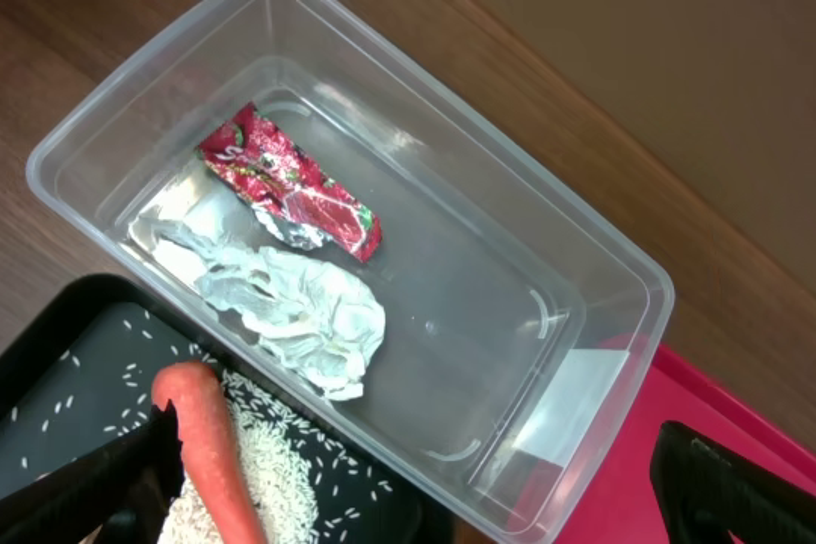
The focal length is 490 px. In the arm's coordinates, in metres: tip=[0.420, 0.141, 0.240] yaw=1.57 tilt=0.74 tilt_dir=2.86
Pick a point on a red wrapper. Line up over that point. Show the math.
Red wrapper: pixel (289, 180)
Spot straight below the gripper: (338, 415)
Offset right in the image ≈ -0.034 m
Offset up in the image ≈ 0.156 m
Image right, in the arm's axes = (cos(yaw), sin(yaw)) = (cos(1.57), sin(1.57)) = (0.001, 1.000)
Image up, in the arm's axes = (-sin(yaw), cos(yaw)) = (-1.000, 0.001)
Move = offset right · image right + offset up · image up = -0.034 · (0.001, 1.000) + 0.156 · (-1.000, 0.001) = (-0.156, -0.034) m
New position = tip + move = (0.420, 0.141) + (-0.156, -0.034) = (0.264, 0.107) m
Distance to move = √((-0.156)² + (-0.034)²) = 0.160 m
Lined up before moving (within 0.02 m)? 0.160 ≥ 0.02, so no
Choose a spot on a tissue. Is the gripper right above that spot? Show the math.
Tissue: pixel (296, 309)
Spot straight below the gripper: (338, 415)
Offset right in the image ≈ -0.023 m
Offset up in the image ≈ 0.063 m
Image right, in the arm's axes = (cos(yaw), sin(yaw)) = (cos(1.57), sin(1.57)) = (0.001, 1.000)
Image up, in the arm's axes = (-sin(yaw), cos(yaw)) = (-1.000, 0.001)
Move = offset right · image right + offset up · image up = -0.023 · (0.001, 1.000) + 0.063 · (-1.000, 0.001) = (-0.063, -0.023) m
New position = tip + move = (0.420, 0.141) + (-0.063, -0.023) = (0.357, 0.118) m
Distance to move = √((-0.063)² + (-0.023)²) = 0.067 m
Lined up (within 0.02 m)? 0.067 ≥ 0.02, so no
